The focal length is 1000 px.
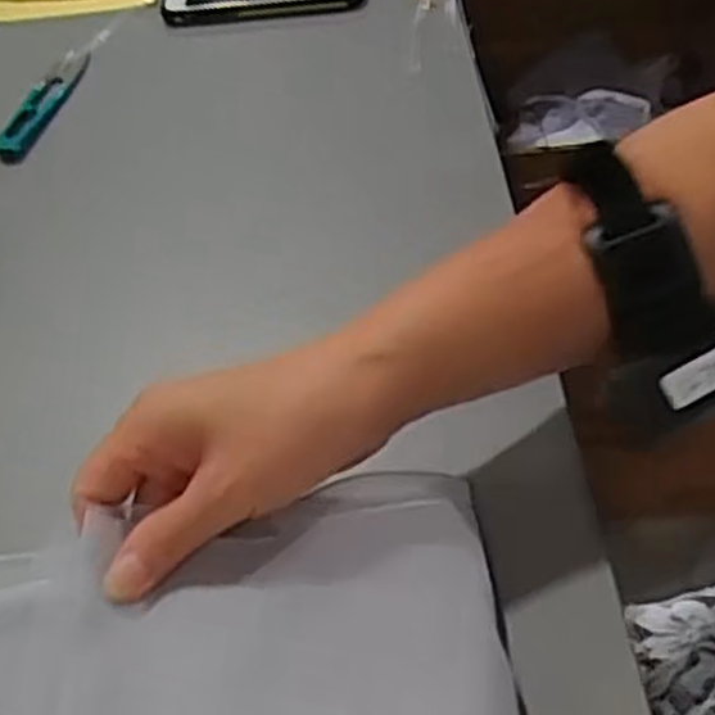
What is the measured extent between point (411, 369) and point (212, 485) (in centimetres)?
8.5

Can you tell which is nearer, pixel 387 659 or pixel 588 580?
pixel 387 659

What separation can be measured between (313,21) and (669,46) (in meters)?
0.576

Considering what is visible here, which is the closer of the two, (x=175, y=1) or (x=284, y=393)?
(x=284, y=393)

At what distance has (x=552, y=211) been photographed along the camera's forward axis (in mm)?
388

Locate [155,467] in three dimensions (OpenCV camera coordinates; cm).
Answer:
(-7.7, 4.2, 38.5)

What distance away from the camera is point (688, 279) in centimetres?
37.8

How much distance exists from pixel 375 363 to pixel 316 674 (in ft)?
0.374

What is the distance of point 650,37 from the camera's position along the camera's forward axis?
3.511 feet

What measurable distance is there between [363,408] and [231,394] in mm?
50

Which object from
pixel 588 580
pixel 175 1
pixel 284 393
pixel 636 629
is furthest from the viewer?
pixel 175 1

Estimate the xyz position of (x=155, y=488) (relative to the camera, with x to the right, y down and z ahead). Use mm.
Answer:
(-78, 50, 392)

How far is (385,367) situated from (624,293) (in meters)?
0.097

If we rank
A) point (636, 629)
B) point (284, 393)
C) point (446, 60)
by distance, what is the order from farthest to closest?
1. point (446, 60)
2. point (636, 629)
3. point (284, 393)

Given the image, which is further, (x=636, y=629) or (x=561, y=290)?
(x=636, y=629)

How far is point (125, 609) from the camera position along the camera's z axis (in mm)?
381

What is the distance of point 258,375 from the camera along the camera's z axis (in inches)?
14.81

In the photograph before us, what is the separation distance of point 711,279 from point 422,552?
155mm

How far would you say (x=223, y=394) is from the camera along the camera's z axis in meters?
0.375

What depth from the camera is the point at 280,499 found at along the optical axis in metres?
0.371

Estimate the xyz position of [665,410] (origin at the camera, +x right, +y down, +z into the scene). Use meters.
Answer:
(0.117, 0.020, 0.382)

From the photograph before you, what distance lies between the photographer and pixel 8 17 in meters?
0.680

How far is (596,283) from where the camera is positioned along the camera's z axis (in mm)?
385
